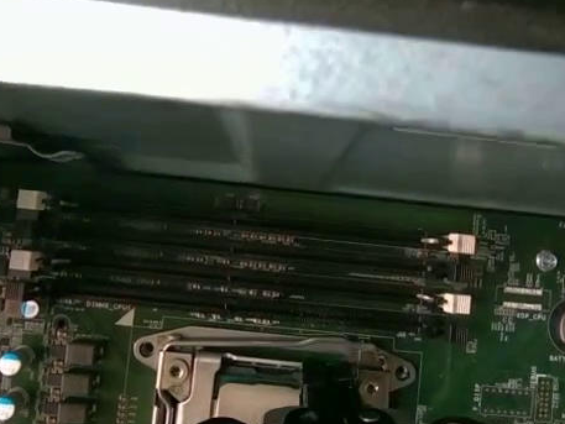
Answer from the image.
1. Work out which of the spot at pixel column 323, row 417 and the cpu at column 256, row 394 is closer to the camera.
I'd say the spot at pixel column 323, row 417.
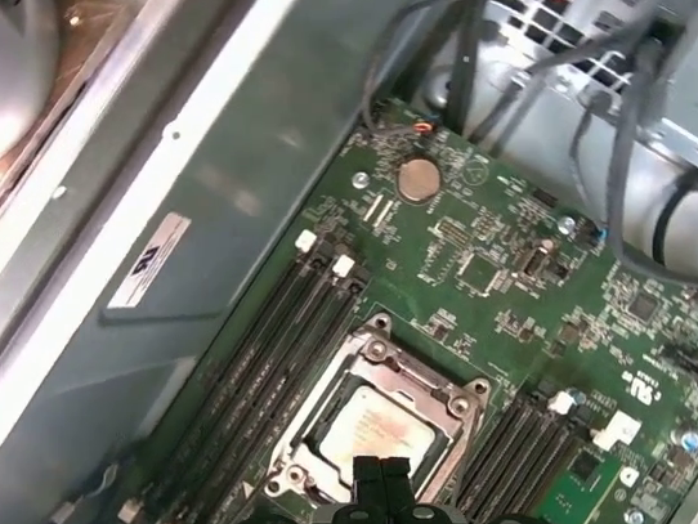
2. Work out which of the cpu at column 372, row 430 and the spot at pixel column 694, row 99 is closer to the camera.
I'd say the spot at pixel column 694, row 99.
